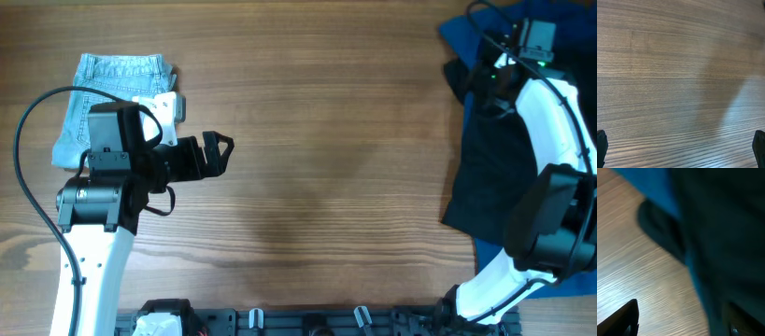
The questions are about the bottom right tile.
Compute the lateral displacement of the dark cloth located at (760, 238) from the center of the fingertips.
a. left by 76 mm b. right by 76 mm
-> b
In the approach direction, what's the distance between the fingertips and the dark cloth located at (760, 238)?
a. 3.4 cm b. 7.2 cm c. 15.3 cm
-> b
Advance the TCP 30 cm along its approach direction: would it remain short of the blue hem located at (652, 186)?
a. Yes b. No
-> b
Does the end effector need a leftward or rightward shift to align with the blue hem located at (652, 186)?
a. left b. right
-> a
